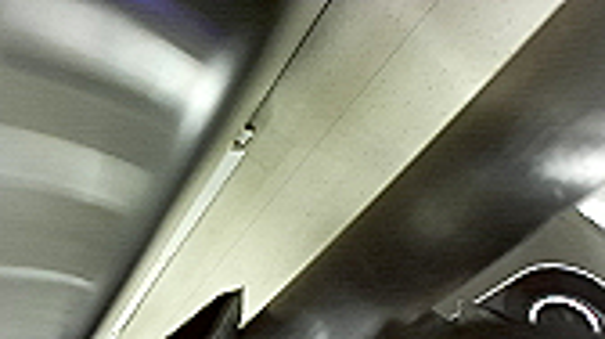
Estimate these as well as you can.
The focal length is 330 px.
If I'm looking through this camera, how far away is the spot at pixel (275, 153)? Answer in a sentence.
The spot at pixel (275, 153) is at a depth of 0.879 metres.
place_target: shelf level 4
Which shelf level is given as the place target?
Shelf level 4
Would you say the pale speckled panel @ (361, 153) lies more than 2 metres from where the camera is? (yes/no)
no
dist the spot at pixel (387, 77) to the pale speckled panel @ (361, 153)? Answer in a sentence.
The pale speckled panel @ (361, 153) lies at a distance from the spot at pixel (387, 77) of about 0.183 metres.
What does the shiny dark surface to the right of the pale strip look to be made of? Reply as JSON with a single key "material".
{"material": "metal"}
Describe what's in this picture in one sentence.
A tilted, blurry close-up of a pale speckled strip running diagonally between shiny grey and dark surfaces, with dark parts along the bottom edge.
